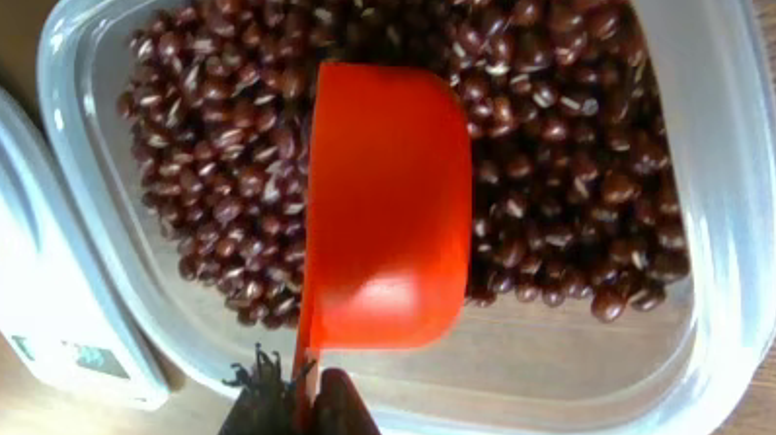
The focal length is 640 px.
object width the scoop at 390,147: 1.2 inches.
the scoop at 390,147 len: 2.1 inches.
the scoop at 390,147 observed depth: 4.5 inches.
